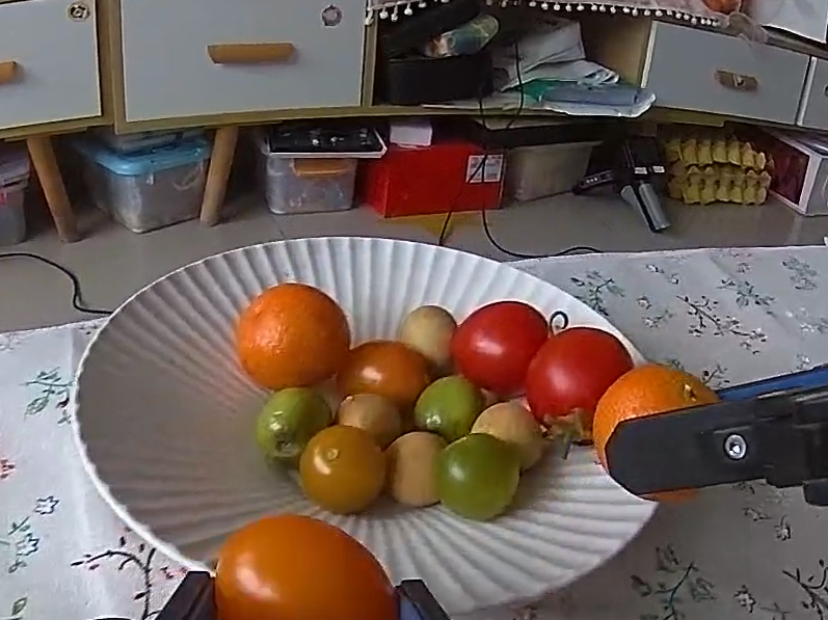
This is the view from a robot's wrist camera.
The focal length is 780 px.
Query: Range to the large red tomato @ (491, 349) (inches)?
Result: 10.9
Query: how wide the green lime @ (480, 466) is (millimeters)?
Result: 26
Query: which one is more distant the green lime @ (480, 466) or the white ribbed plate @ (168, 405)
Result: white ribbed plate
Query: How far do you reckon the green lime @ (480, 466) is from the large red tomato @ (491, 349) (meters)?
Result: 0.060
